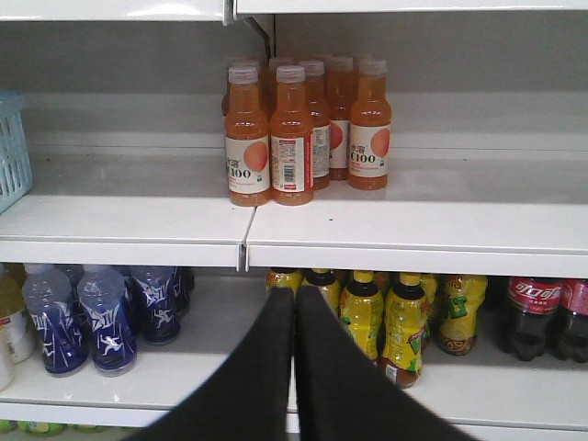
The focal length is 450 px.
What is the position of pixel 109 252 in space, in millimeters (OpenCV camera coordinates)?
(-236, 60, 591)

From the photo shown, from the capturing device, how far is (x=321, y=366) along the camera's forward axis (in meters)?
0.08

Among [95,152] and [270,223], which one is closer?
[270,223]

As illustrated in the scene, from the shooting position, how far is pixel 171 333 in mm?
838

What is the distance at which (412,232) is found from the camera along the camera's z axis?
0.60 meters

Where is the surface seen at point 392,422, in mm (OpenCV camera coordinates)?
(13, 29, 62)

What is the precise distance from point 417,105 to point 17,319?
2.571 ft

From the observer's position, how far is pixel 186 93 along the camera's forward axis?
848 millimetres

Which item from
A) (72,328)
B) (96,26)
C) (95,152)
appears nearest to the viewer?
(72,328)

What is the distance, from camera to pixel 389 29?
0.78 m

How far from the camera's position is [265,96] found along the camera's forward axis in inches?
25.81

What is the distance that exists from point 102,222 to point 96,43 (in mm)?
378

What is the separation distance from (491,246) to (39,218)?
0.61 meters

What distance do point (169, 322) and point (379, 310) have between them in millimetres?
384

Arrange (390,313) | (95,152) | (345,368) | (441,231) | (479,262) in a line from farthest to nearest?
(95,152) → (390,313) → (441,231) → (479,262) → (345,368)

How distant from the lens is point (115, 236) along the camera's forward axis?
59.8cm

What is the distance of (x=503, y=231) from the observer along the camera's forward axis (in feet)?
1.95

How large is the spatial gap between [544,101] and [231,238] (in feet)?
2.00

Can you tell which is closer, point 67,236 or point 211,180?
point 67,236

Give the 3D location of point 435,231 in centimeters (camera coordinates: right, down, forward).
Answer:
(18.7, 3.3, 59.8)

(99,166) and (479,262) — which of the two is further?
(99,166)

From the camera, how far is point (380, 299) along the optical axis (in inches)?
27.22

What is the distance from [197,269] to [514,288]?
63.3cm
